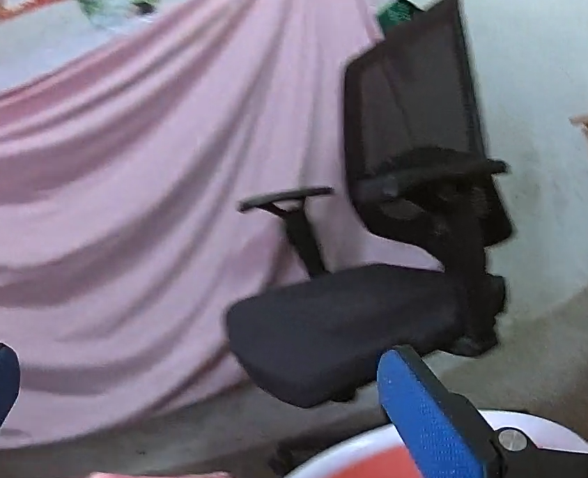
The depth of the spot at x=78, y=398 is 95.4 centimetres.
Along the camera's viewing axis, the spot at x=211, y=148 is 104.2 centimetres out.
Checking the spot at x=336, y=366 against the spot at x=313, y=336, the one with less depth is the spot at x=336, y=366.
